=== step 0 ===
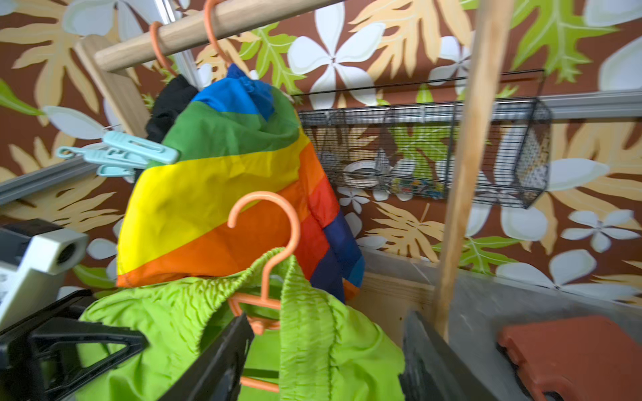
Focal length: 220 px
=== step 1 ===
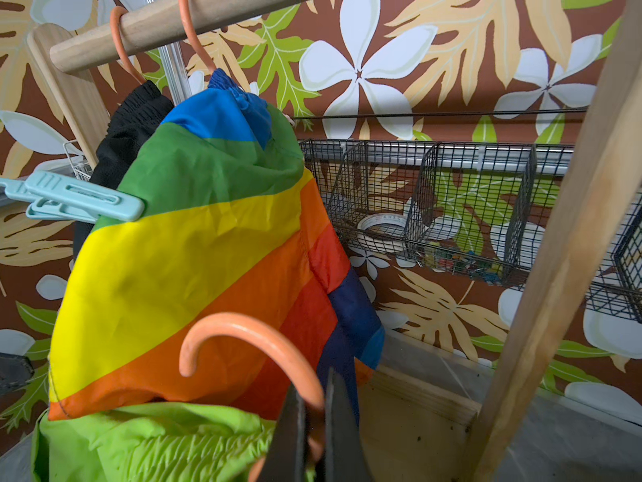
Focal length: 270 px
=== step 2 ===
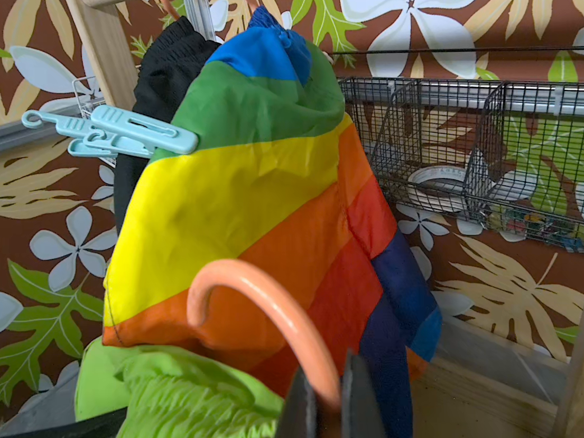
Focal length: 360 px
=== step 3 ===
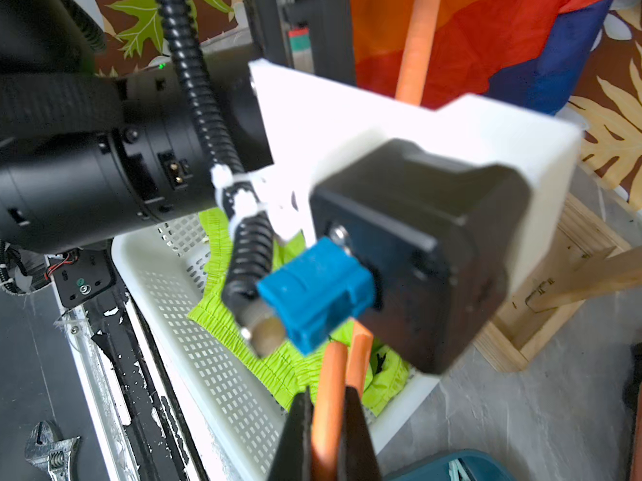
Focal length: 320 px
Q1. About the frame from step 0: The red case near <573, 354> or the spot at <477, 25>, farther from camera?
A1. the red case near <573, 354>

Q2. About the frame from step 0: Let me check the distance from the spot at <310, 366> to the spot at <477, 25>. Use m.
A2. ~0.293 m

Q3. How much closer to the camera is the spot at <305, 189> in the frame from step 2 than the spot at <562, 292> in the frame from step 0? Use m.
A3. 0.205 m

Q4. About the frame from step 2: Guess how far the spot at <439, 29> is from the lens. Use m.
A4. ~0.450 m

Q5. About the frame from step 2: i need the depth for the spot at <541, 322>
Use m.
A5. ~0.561 m

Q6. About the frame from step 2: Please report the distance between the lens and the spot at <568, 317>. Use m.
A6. ~0.527 m

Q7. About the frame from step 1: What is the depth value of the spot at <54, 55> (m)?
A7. ~0.289 m

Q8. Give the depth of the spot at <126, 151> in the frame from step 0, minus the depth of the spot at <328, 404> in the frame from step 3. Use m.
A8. 0.117 m

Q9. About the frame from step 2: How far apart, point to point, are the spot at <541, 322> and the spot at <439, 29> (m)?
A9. ~0.453 m

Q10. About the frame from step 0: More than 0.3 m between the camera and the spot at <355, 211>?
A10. yes

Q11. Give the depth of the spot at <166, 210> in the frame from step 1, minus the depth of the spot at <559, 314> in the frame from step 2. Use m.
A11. -0.369 m

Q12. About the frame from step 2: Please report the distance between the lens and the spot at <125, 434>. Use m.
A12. ~0.176 m

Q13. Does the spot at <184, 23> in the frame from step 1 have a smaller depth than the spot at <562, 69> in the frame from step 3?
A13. yes

